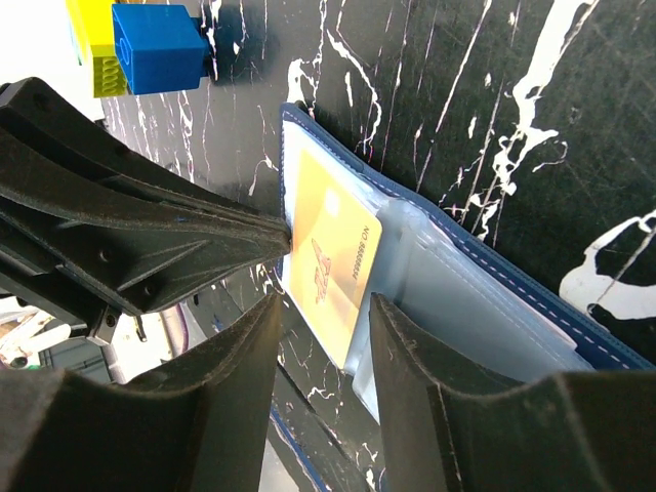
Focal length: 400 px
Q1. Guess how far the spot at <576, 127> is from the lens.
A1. 0.085 m

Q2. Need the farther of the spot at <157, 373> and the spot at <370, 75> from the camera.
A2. The spot at <370, 75>

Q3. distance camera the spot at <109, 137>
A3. 0.170 m

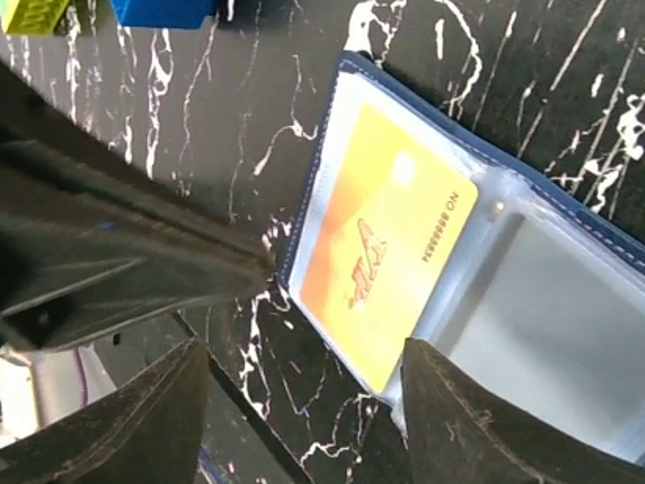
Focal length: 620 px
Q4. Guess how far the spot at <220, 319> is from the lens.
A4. 0.329 m

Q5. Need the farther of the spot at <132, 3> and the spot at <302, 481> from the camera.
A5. The spot at <302, 481>

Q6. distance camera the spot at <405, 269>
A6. 0.195 m

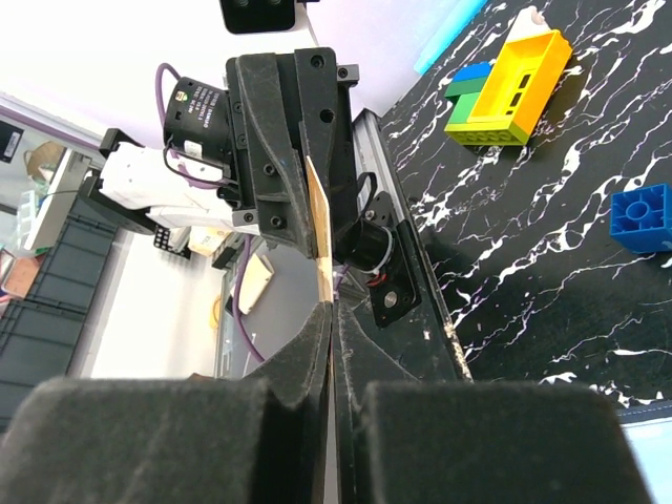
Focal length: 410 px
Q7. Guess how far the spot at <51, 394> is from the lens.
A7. 0.034 m

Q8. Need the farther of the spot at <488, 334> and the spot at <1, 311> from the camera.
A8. The spot at <1, 311>

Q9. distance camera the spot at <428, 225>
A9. 0.499 m

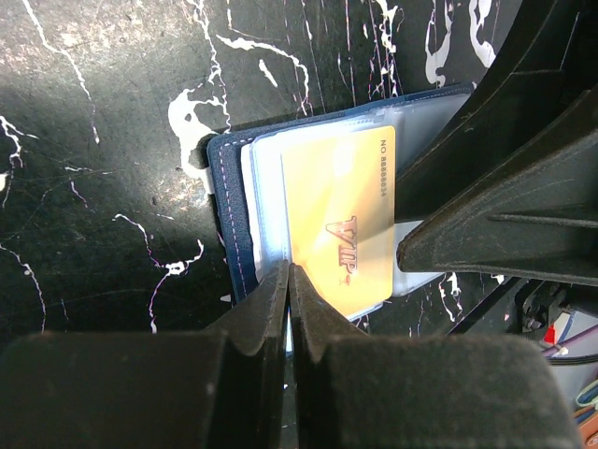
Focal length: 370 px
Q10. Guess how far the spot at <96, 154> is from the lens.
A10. 0.108 m

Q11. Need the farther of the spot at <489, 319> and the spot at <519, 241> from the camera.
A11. The spot at <489, 319>

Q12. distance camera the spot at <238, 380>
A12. 0.040 m

